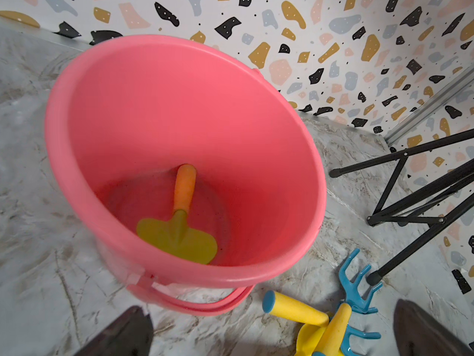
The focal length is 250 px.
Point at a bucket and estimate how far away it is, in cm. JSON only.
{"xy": [156, 103], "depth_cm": 25.4}
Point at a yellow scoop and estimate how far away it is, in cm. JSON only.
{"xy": [178, 240], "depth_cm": 23.9}
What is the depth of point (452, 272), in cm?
69.0
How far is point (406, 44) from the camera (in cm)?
56.1
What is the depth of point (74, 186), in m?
0.13
